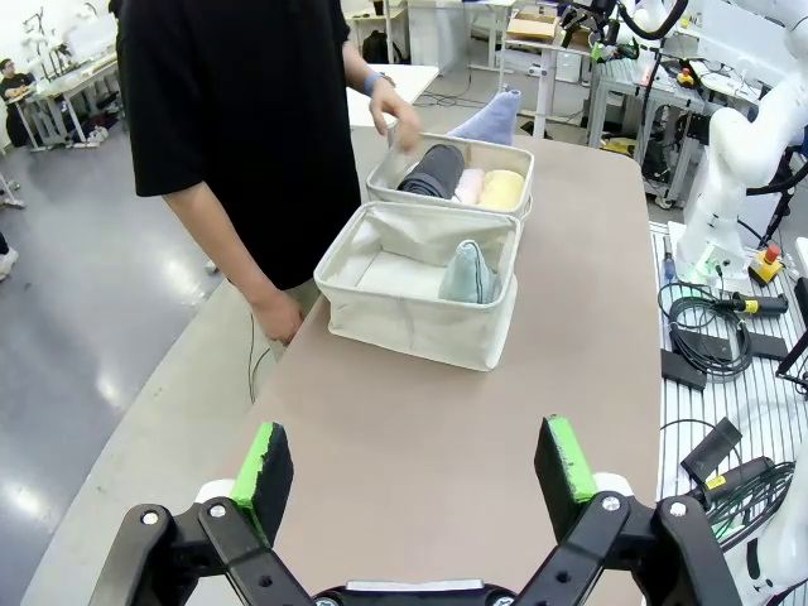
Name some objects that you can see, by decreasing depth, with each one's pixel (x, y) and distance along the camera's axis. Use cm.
1. black backpack: [374, 48]; 360.7 cm
2. cardboard box: [530, 25]; 192.7 cm
3. blue-gray cloth: [495, 123]; 99.2 cm
4. white fabric storage basket: [381, 183]; 86.6 cm
5. pink rolled cloth: [469, 190]; 85.4 cm
6. yellow rolled cloth: [501, 191]; 82.8 cm
7. white fabric storage basket: [380, 277]; 81.5 cm
8. dark gray rolled cloth: [438, 174]; 79.1 cm
9. light teal folded cloth: [467, 278]; 58.7 cm

